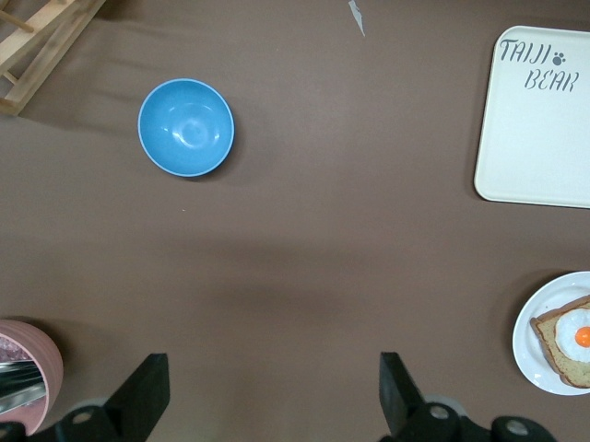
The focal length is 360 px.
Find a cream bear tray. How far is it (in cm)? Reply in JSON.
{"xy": [533, 160], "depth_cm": 57.1}
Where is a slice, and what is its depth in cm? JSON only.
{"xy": [574, 373], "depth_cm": 57.2}
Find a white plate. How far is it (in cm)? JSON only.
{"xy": [572, 285], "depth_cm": 58.9}
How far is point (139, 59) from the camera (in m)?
0.532
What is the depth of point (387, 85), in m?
0.548
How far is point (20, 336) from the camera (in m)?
0.517
